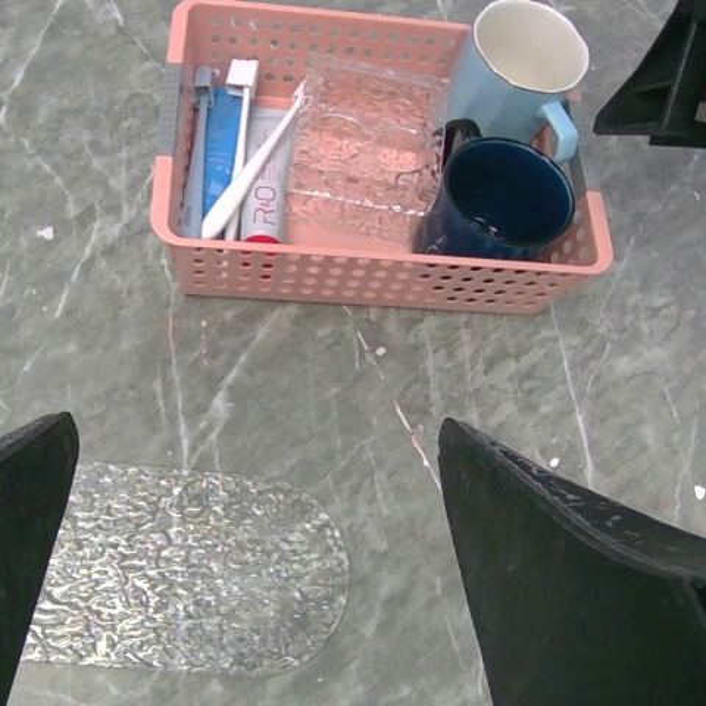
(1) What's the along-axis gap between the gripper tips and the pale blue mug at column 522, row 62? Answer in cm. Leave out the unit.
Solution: 36.1
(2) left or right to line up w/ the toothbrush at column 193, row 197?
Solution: left
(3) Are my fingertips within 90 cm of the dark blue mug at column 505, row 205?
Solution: yes
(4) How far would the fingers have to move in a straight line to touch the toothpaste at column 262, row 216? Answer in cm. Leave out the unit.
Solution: 32.5
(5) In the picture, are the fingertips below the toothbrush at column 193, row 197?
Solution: yes
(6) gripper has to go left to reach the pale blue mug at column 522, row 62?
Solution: no
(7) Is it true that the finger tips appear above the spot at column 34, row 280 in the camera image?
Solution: no
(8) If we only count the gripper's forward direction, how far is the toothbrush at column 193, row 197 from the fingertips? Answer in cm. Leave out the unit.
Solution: 28.7
